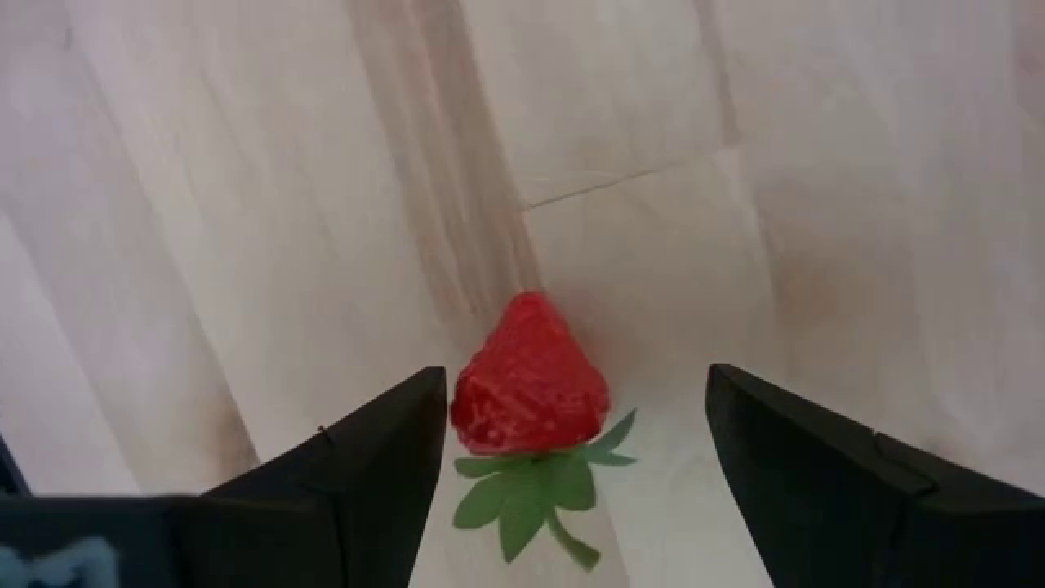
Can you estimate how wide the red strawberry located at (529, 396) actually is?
3.0 cm.
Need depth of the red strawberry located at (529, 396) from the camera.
9.9 cm.
